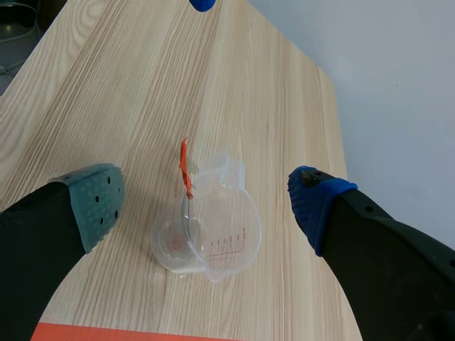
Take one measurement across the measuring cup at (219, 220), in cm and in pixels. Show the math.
Physical size ≈ 10.9 cm
Opposite edges: (177, 272), (245, 190)
Size in the image = sqrt((245 - 177)^2 + (272 - 190)^2) = 107 px
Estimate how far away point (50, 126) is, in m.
0.271
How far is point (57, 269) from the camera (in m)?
0.085
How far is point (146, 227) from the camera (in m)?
0.299
